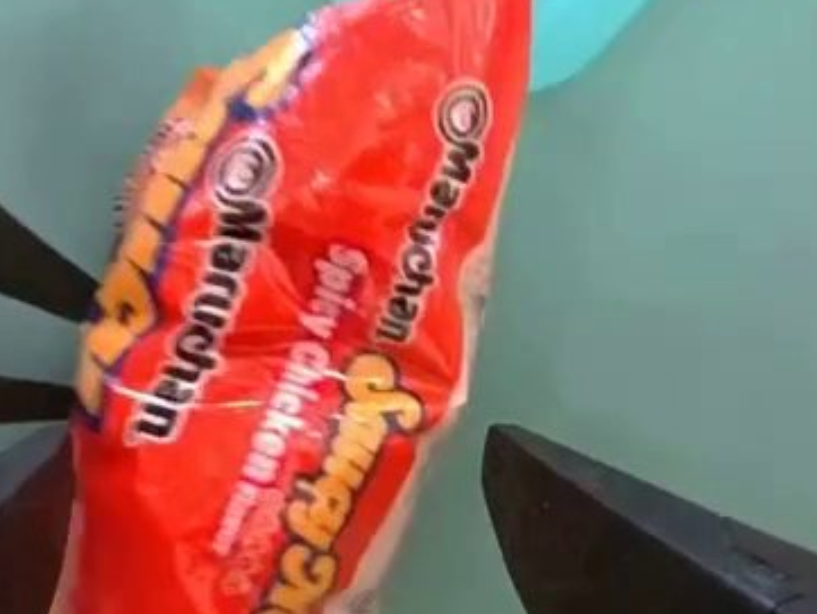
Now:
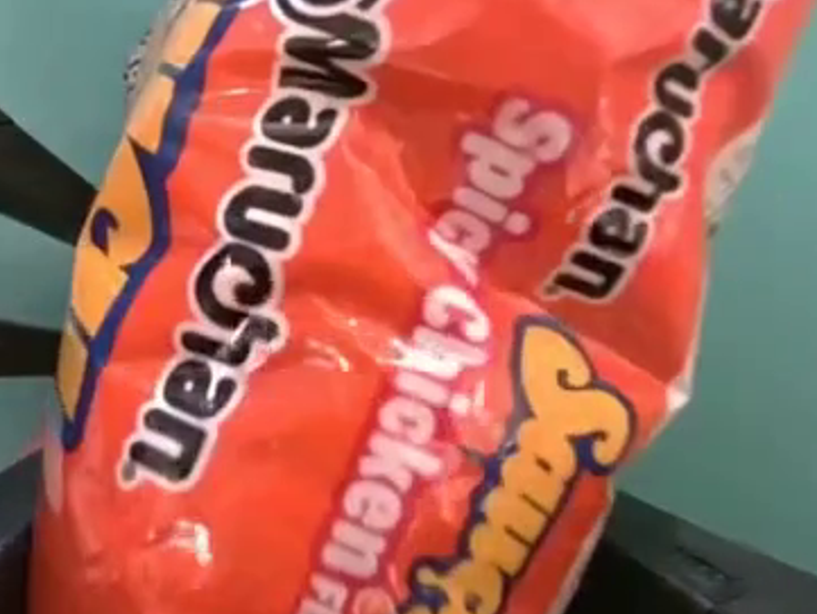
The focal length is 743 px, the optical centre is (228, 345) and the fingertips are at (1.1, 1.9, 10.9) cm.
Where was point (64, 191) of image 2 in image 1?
[71, 285]
